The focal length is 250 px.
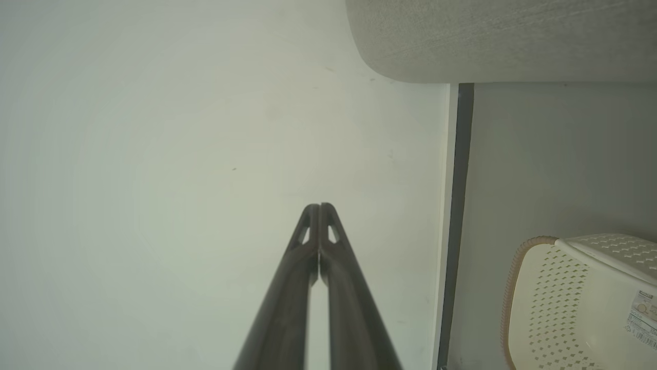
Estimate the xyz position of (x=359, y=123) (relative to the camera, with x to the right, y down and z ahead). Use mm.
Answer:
(70, -137, 577)

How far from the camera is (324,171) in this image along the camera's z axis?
601 mm

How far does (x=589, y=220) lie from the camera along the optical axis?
1.307 ft

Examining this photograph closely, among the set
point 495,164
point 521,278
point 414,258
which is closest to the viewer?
point 521,278

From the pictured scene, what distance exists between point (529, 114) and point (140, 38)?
74.9 centimetres

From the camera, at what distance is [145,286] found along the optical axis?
617mm

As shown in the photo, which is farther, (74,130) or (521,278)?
(74,130)

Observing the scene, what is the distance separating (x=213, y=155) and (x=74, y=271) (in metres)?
0.439

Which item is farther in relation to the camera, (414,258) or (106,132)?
(414,258)

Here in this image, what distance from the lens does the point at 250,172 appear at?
572 mm

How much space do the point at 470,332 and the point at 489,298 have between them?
0.163 meters

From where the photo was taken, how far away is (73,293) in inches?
23.07

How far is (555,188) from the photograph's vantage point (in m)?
0.448

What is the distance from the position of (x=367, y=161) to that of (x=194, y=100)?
0.395 metres

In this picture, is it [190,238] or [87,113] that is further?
[190,238]

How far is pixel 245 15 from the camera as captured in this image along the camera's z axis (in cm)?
47.0

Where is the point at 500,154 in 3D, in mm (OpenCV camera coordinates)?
(389, -65, 567)

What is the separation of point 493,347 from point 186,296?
808mm

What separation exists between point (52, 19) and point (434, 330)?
1.244 m

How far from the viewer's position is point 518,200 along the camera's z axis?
21.03 inches

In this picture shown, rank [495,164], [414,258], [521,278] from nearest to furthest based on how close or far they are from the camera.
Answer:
1. [521,278]
2. [495,164]
3. [414,258]

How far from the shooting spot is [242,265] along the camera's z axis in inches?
25.46

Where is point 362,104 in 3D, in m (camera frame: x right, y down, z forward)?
(0.076, -0.176, 0.564)
